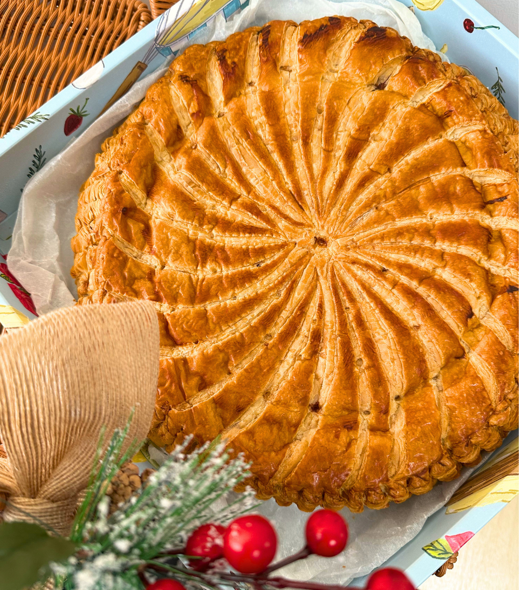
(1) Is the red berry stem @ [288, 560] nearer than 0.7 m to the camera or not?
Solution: Yes.
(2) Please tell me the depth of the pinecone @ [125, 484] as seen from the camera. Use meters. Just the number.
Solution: 0.37
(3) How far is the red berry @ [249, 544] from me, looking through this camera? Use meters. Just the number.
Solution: 0.30
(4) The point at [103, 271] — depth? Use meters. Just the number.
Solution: 0.45
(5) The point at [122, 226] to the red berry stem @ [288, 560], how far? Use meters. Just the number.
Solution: 0.22
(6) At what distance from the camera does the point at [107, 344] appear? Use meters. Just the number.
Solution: 0.35
